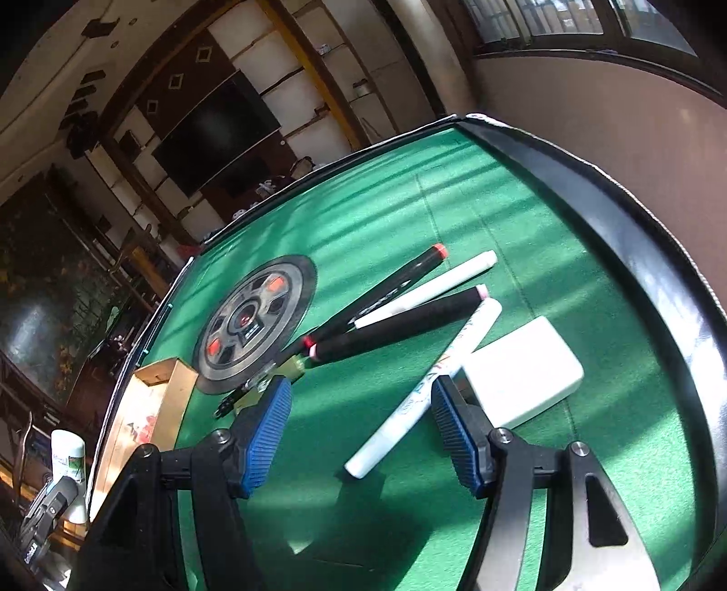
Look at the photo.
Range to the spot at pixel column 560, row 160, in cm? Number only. 24.4
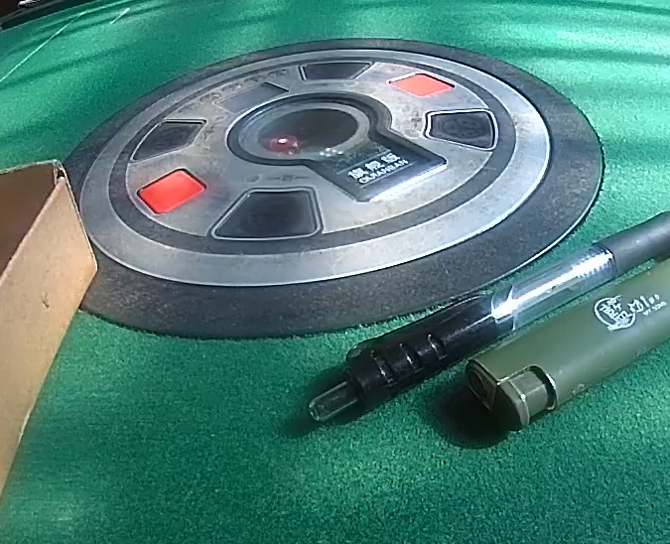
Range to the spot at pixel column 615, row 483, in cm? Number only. 11.8
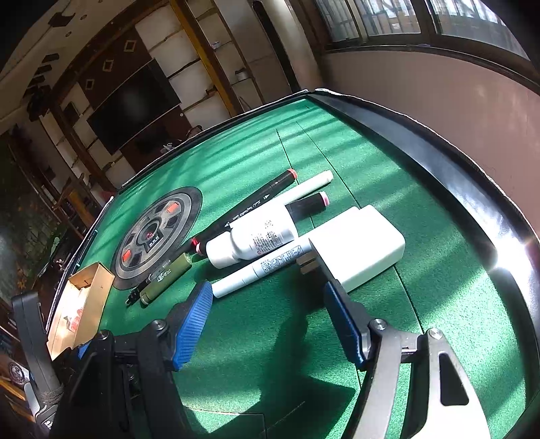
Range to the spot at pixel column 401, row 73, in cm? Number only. 70.6
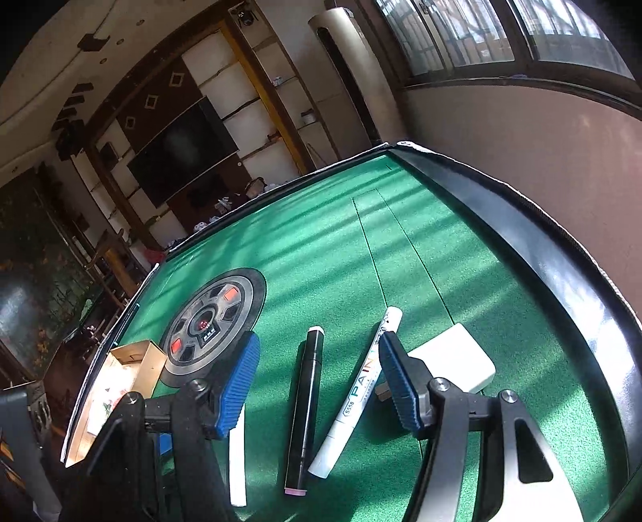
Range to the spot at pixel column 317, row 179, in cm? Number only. 61.6
